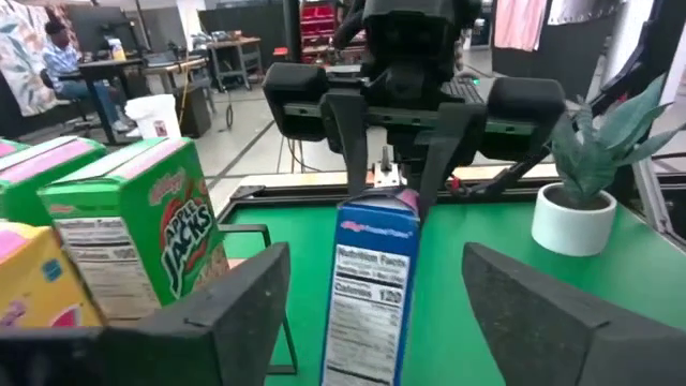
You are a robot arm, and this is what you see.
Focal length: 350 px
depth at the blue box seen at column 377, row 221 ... 16.3 centimetres
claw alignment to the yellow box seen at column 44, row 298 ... left by 11.3 centimetres and down by 1.7 centimetres
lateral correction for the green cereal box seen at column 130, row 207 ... left
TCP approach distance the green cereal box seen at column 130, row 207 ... 5.3 centimetres
